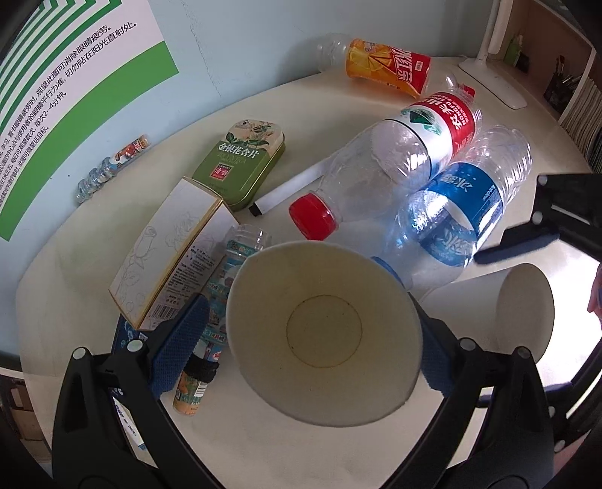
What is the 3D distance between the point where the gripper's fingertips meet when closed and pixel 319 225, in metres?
0.044

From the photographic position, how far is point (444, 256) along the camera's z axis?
0.114 metres

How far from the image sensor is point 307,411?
6.2 cm

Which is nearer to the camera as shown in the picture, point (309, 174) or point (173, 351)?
point (173, 351)

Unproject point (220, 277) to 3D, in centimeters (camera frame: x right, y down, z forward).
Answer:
(-5.4, 2.8, 14.5)

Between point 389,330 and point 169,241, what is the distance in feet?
0.451

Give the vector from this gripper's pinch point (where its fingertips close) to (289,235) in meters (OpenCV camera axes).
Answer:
(-0.010, -0.035, 0.051)

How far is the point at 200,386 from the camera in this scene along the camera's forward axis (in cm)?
12.2

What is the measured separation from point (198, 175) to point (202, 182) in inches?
0.44

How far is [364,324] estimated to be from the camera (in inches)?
3.25

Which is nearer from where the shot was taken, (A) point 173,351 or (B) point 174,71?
(A) point 173,351

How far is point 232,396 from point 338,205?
15.8 centimetres

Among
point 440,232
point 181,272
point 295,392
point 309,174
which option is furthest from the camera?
point 309,174

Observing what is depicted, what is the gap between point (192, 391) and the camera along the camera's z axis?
4.63 inches

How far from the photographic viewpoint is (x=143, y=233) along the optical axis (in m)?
0.140

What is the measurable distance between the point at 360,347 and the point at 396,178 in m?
0.110

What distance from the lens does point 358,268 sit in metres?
0.082

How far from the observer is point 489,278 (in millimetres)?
148

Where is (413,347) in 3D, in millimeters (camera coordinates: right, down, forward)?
(39, 39, 68)

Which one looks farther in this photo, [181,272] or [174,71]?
[174,71]

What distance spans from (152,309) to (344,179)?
15.3 cm

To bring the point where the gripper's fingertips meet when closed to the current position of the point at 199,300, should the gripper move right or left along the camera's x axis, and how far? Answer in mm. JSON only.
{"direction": "left", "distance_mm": 48}

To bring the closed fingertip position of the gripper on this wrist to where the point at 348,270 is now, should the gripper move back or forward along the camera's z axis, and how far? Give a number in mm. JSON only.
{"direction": "back", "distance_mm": 47}

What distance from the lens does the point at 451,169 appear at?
13.4 cm

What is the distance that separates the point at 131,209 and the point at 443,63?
0.560 meters

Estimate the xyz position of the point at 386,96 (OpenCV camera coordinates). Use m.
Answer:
(0.108, -0.177, 0.242)

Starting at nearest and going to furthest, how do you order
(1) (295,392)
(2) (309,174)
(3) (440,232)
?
(1) (295,392) < (3) (440,232) < (2) (309,174)
